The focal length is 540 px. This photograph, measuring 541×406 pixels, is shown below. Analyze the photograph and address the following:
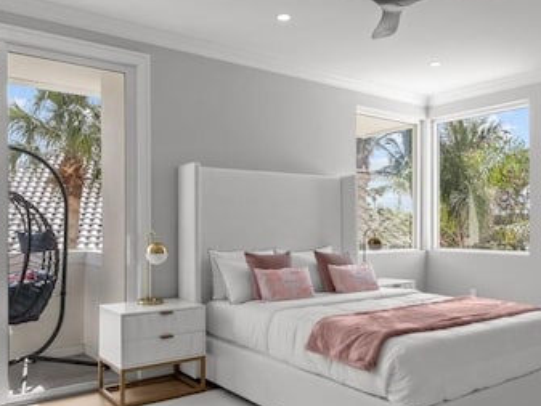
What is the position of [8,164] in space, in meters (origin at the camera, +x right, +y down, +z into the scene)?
(-1.73, -0.25, 3.72)

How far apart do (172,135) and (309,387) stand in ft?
7.66

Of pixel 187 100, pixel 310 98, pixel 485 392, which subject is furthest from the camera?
pixel 310 98

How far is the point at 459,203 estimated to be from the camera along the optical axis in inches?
237

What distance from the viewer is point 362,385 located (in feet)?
8.69

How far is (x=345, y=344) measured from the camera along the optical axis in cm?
274

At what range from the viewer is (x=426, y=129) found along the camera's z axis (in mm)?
6280

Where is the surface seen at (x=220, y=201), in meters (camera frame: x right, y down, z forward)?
(-0.39, -0.01, 4.36)

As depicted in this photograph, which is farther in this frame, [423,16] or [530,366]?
[423,16]

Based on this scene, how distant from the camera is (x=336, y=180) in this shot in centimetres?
518

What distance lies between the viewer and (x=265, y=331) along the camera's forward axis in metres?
3.43

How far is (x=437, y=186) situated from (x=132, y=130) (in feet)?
11.9

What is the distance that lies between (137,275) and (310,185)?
176cm

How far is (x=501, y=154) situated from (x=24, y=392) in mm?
4909

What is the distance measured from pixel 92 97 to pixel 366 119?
3.04 metres

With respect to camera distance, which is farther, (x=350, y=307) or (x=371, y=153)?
(x=371, y=153)

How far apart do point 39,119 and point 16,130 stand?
0.19 meters

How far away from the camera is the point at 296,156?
5.17 m

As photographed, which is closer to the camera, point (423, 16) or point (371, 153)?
point (423, 16)

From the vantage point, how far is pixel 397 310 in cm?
335

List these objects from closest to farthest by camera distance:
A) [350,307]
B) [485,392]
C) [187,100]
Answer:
[485,392] < [350,307] < [187,100]

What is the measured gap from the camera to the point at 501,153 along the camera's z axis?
5.67 meters

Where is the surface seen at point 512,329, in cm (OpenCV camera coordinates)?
(134, 70, 290)
